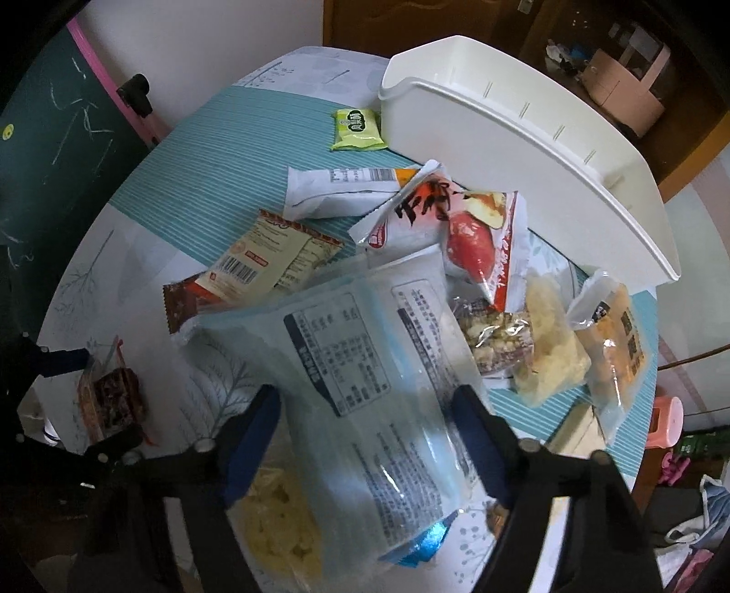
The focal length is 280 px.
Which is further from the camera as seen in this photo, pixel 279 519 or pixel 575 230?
pixel 575 230

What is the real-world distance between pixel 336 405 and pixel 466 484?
0.065 m

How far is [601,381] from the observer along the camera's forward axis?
0.149 metres

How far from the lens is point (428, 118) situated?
6.53 inches

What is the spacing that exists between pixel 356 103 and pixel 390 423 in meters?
0.313

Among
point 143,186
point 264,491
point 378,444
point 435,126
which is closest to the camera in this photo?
point 378,444

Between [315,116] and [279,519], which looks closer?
[279,519]

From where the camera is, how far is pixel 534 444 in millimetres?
66

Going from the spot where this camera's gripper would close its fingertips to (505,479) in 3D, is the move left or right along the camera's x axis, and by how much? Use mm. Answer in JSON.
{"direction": "right", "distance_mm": 37}

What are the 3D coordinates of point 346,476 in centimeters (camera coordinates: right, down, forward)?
(-0.7, 5.9, 8.9)

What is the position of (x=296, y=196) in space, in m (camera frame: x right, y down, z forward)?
(-0.048, -0.081, 0.176)

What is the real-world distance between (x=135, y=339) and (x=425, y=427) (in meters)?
0.204

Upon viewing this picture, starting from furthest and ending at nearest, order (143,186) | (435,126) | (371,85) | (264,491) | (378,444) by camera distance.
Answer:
(371,85), (143,186), (435,126), (264,491), (378,444)

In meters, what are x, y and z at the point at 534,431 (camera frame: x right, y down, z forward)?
(0.120, 0.084, 0.161)

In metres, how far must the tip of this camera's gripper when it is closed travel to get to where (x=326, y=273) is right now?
0.073

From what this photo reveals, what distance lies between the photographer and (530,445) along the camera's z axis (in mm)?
66

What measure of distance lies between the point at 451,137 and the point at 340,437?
207 mm

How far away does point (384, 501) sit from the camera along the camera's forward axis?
85 millimetres

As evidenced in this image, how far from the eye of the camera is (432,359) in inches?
4.41

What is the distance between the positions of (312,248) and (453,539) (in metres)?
0.215

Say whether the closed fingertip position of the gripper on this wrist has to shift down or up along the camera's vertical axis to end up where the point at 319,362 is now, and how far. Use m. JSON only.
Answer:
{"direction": "up", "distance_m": 0.018}

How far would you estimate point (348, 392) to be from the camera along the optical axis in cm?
10.0

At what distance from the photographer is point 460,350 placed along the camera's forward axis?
0.119 m

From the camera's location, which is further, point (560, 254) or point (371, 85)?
point (371, 85)

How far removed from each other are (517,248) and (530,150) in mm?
80

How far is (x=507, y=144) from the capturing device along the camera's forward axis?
0.492ft

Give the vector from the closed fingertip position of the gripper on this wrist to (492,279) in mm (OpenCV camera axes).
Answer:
(64, -54, 4)
